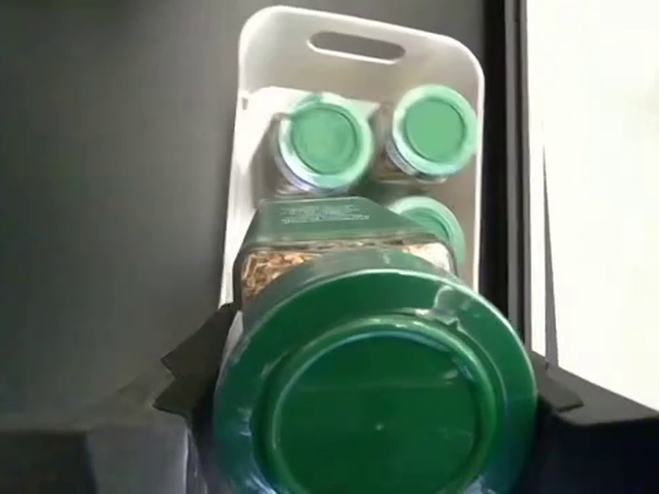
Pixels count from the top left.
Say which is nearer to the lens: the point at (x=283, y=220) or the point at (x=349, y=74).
point at (x=283, y=220)

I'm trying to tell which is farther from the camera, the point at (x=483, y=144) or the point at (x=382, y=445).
point at (x=483, y=144)

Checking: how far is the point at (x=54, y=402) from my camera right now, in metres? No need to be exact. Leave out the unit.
0.26

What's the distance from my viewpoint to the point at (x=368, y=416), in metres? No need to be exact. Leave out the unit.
0.06

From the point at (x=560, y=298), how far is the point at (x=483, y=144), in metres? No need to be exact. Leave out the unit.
0.14

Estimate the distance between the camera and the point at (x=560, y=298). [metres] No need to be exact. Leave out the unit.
0.36

